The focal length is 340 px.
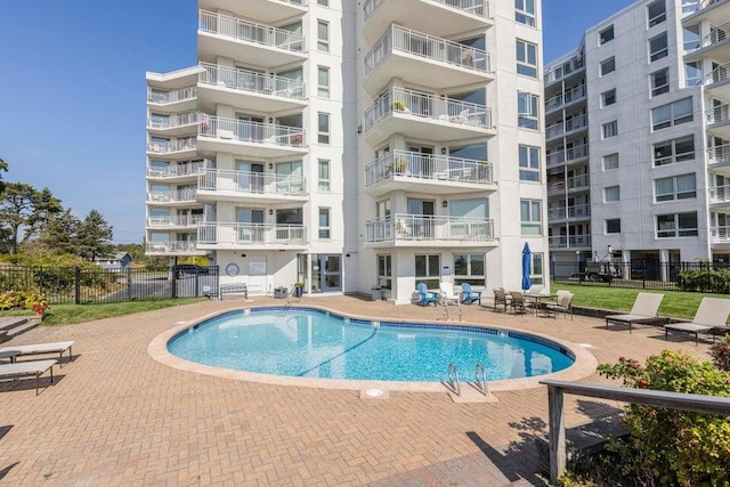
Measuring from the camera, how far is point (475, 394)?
612cm

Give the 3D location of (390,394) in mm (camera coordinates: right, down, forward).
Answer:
(464, 2720, 6160)

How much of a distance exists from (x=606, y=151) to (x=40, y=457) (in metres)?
38.5

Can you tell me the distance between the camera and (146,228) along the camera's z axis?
124ft

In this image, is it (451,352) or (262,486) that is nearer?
(262,486)

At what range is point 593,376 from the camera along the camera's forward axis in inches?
272

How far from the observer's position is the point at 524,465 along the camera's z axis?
3811mm

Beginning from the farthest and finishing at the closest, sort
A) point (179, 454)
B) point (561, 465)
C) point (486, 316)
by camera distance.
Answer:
1. point (486, 316)
2. point (179, 454)
3. point (561, 465)

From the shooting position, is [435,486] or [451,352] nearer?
[435,486]

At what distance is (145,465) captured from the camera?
3.99m

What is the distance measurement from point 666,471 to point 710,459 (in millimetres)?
445

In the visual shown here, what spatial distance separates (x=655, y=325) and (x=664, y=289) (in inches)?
407

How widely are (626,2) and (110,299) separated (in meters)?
44.7

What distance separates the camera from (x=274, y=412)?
17.7 ft

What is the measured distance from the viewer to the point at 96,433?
15.6 ft

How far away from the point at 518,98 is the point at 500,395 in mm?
18054

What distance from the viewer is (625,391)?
252 centimetres

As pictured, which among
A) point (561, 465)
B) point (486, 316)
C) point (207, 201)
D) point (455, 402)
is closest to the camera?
point (561, 465)

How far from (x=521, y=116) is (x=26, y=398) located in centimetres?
2208

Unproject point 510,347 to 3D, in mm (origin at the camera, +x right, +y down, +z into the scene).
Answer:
(4555, 3251, 10680)

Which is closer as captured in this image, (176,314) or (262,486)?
(262,486)

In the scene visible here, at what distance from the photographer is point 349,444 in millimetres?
4430

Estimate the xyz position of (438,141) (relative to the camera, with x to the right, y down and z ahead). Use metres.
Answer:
(4.16, -5.74, 19.28)
